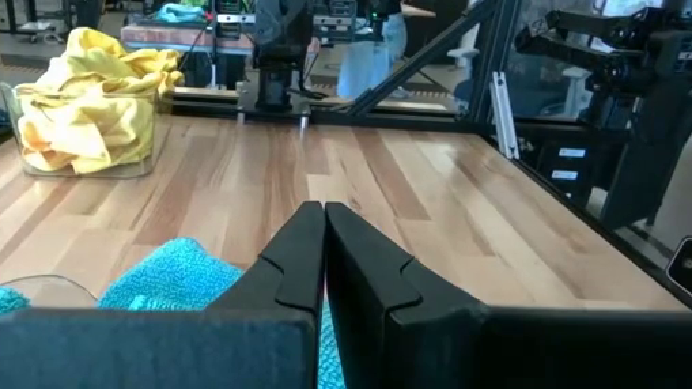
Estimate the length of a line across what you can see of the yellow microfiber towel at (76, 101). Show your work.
True span ~ 15.7 cm
Opposite edges: (17, 86), (152, 122)
Span in the image = sqrt((152 - 17)**2 + (122 - 86)**2) = 140 px
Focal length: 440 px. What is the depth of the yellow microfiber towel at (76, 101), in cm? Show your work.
Distance = focal length * true span / span in the image = 440 * 15.7 / 140 = 49.3 cm
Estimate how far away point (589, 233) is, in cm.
48.3
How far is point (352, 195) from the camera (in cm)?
53.0
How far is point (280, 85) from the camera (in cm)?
73.9
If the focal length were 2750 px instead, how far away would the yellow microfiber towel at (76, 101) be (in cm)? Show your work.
Distance = focal length * true span / span in the image = 2750 * 15.7 / 140 = 308.4 cm
